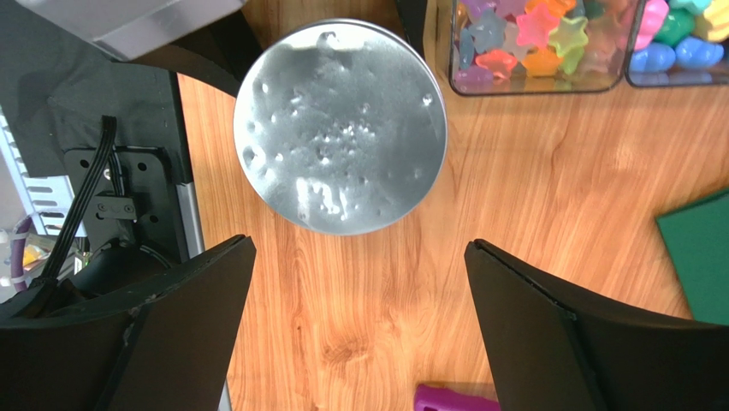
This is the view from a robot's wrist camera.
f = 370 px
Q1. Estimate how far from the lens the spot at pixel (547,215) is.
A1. 26.5 centimeters

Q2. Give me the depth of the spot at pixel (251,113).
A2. 14.2 centimeters

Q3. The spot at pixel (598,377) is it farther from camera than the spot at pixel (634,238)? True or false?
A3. False

